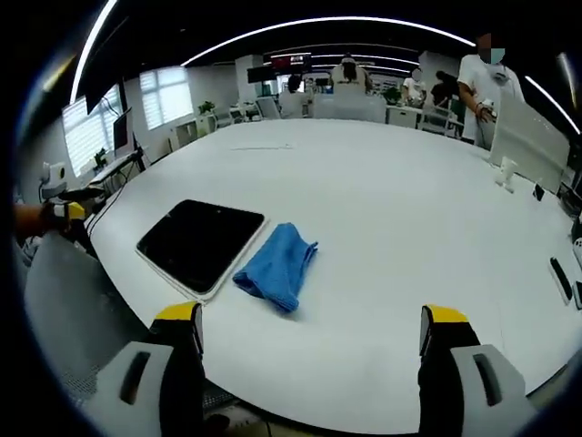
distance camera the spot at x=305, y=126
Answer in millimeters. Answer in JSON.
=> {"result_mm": 922}
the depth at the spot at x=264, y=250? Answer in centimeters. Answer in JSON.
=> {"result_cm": 22.1}
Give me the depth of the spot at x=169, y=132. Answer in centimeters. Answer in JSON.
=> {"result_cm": 313.3}
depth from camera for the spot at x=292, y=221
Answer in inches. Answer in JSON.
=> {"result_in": 11.4}
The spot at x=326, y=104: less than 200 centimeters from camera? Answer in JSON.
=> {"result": true}
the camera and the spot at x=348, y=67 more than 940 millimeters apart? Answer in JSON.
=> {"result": true}
